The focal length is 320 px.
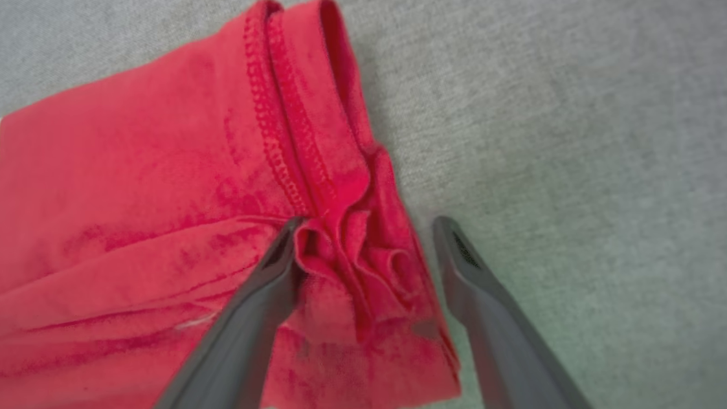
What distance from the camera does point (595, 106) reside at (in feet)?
0.28

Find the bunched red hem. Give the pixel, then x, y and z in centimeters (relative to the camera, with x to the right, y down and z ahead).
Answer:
[316, 139], at (-1.3, -1.8, 8.8)

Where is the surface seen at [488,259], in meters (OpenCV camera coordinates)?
(0.037, 0.016, 0.093)

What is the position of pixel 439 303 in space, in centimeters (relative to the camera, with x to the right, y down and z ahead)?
(2.3, 3.0, 9.7)

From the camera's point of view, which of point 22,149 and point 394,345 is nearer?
point 394,345

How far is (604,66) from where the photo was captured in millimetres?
86

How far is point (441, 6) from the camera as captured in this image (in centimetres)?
9.5

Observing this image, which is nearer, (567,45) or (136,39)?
(567,45)

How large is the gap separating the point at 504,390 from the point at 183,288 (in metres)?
0.09

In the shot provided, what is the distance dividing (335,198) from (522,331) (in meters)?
0.06

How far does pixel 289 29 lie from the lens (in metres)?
0.08

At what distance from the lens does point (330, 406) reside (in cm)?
9.6

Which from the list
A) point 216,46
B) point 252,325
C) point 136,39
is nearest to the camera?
point 252,325

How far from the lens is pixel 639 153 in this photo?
0.08 meters

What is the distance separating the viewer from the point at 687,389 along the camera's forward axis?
3.27 inches

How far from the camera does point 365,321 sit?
9.4 cm

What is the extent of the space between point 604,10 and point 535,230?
64 millimetres

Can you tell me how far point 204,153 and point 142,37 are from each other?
5.9cm
